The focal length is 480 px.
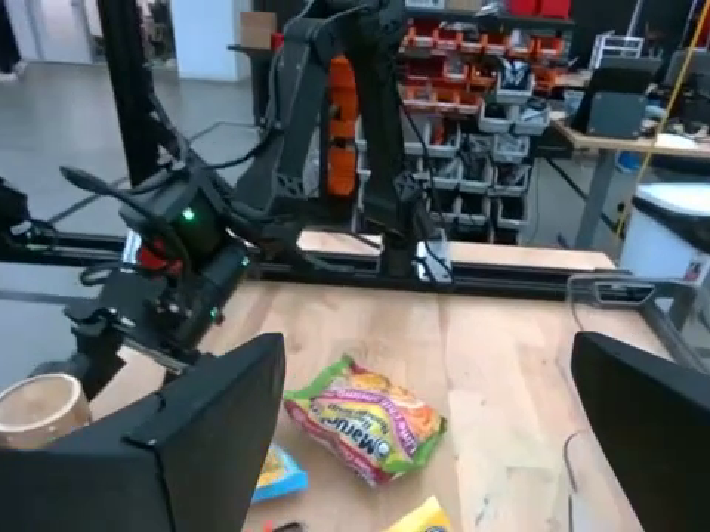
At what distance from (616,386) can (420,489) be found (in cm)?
37.8

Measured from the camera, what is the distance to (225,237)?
0.460 meters

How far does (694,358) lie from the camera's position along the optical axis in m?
0.559

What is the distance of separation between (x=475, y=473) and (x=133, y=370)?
384 millimetres

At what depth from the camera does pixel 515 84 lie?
2.014 meters

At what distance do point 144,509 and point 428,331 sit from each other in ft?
1.923

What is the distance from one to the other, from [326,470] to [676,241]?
6.666 feet

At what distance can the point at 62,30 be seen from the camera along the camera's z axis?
516.7 cm

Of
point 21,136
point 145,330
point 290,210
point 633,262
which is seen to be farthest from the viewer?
point 21,136

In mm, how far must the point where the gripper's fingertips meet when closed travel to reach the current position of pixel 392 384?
391

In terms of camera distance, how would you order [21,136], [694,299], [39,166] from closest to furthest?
1. [694,299]
2. [39,166]
3. [21,136]

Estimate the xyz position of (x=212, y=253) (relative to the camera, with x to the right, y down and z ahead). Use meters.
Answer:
(-0.131, -0.012, 0.450)

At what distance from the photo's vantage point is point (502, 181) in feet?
7.359

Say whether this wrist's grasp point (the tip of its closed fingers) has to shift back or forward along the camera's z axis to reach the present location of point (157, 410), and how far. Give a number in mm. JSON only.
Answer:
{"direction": "back", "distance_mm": 39}

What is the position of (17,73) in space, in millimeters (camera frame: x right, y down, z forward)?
(-3639, -2084, 5315)

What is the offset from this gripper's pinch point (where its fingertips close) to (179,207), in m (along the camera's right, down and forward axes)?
(-0.162, -0.068, 0.299)

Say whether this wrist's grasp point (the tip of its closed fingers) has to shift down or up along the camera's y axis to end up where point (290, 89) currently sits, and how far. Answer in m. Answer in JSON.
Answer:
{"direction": "up", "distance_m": 0.189}

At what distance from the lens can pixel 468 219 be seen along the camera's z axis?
2297 mm

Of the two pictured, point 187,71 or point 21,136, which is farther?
point 187,71

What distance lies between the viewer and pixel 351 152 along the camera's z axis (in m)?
2.668

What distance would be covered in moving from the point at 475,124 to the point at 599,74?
551 mm

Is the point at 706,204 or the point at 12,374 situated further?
the point at 706,204

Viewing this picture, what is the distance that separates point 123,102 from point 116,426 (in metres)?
0.649

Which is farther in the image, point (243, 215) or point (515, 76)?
point (515, 76)

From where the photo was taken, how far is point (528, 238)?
8.774 feet

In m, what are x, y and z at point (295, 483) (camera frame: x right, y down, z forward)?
(-0.050, 0.184, 0.403)

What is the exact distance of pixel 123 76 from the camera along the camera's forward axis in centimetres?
60.0
